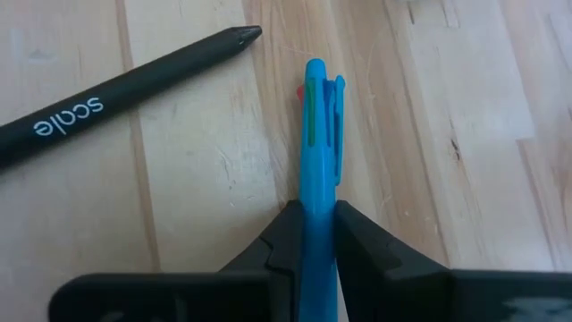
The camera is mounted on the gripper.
measured distance the blue pen at (315, 134) to the surface at (53, 67): 8.8 centimetres
the blue pen at (315, 134) z distance from camera: 10.7 centimetres
distance from the surface at (312, 97) to the surface at (57, 147): 8.5 centimetres
range to the surface at (57, 147): 8.8 centimetres
the surface at (546, 139) depth from viewpoint: 18.3 centimetres
